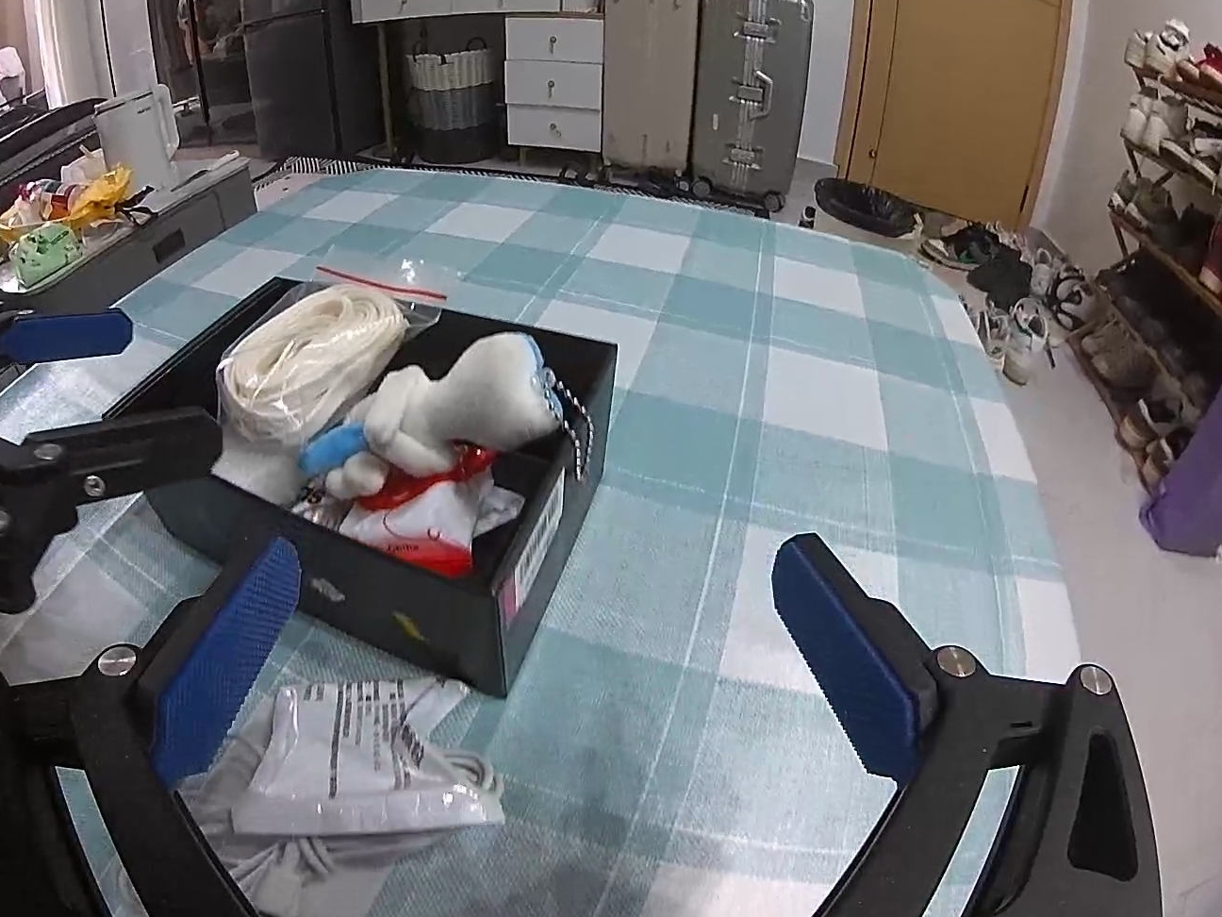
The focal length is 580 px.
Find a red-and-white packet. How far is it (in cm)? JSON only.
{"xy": [415, 527], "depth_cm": 18.5}
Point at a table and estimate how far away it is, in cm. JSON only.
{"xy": [771, 367], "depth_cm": 33.7}
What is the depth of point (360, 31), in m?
1.967
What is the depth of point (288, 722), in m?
0.148
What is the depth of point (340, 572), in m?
0.162
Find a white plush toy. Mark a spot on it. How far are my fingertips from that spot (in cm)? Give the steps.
Where the fingertips would meet: pixel (542, 538), depth ≈ 12.9 cm
White plush toy: pixel (470, 395), depth ≈ 18.7 cm
Ahead = object depth − fingertip depth = 18.7 − 12.9 = 5.8 cm
Right of the fingertips ≈ -2.3 cm
Down from the fingertips ≈ -3.1 cm
Total distance = √(ahead² + right² + down²) = √(5.8² + (-2.3)² + (-3.1)²) = 7.0 cm
